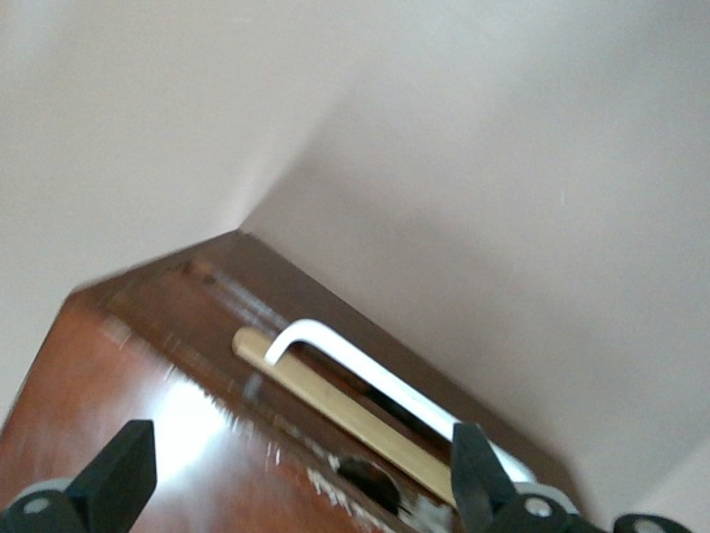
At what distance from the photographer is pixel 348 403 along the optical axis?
27.9 cm

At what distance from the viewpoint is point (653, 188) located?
0.371 metres

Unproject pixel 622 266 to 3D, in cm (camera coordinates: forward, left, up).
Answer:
(38.6, -20.1, 0.0)

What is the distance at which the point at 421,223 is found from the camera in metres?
0.405

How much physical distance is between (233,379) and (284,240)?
7.88 inches

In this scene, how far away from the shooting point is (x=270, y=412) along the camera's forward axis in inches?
9.54

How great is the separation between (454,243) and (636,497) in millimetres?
259

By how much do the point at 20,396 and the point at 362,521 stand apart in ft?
0.594

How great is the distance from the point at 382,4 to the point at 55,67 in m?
0.291

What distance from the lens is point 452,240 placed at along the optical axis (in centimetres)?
40.4

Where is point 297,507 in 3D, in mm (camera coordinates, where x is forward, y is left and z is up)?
(233, 27, -111)

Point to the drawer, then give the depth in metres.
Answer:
(240, 488), 0.236 metres

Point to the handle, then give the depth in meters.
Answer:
(370, 364), 0.275 meters

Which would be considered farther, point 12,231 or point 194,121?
point 12,231

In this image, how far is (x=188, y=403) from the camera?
0.231 metres

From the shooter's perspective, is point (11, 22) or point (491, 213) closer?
point (491, 213)

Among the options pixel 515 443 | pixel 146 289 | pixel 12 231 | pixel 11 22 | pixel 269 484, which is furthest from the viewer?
pixel 12 231

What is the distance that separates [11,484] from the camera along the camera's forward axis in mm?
261

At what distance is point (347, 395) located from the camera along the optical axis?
0.944ft
